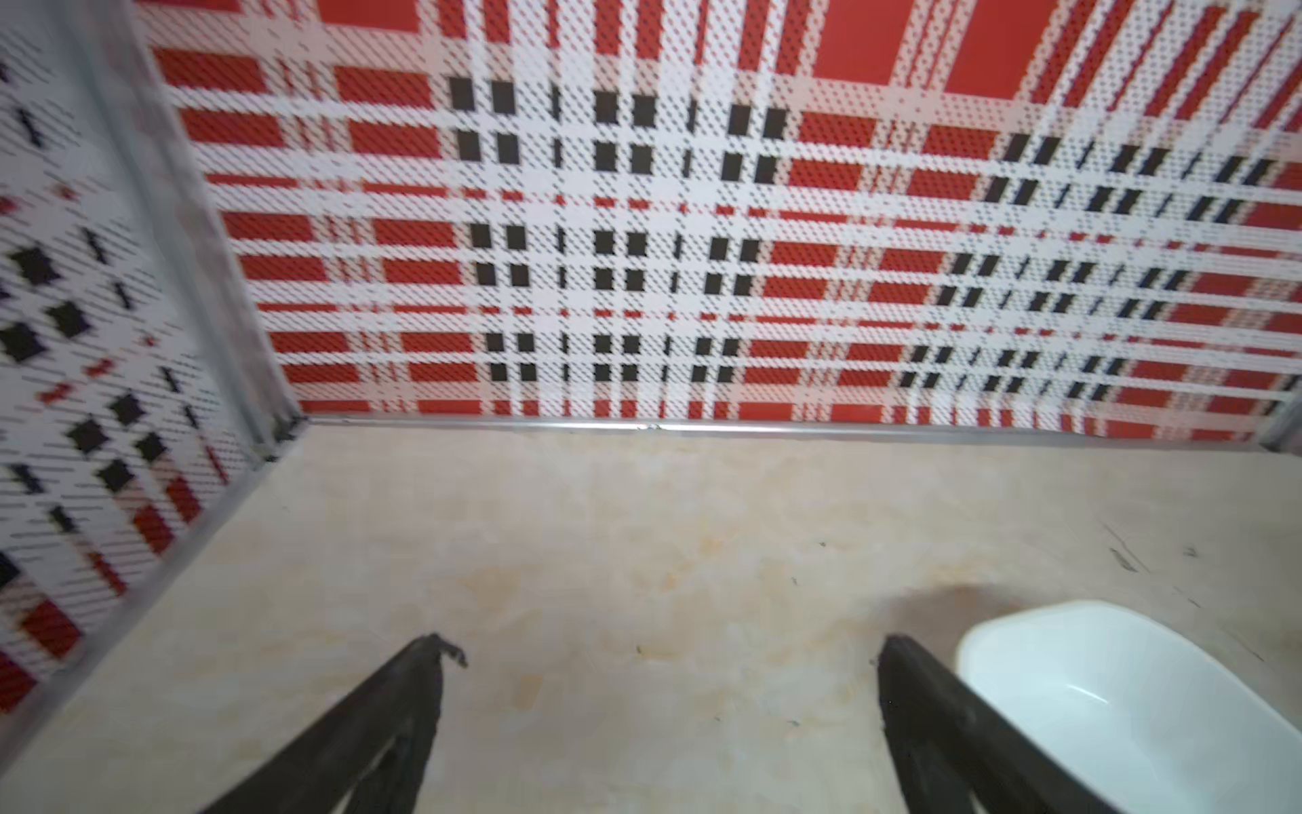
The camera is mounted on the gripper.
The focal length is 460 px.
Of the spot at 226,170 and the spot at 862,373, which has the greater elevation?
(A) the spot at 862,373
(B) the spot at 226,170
(B) the spot at 226,170
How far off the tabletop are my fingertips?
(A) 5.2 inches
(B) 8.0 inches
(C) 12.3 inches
(B) 8.0 inches
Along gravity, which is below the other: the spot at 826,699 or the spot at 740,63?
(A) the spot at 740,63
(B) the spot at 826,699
(B) the spot at 826,699
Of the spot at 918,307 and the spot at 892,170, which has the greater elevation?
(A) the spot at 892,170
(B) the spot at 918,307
(A) the spot at 892,170
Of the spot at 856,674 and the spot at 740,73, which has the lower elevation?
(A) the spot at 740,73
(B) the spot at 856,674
(B) the spot at 856,674
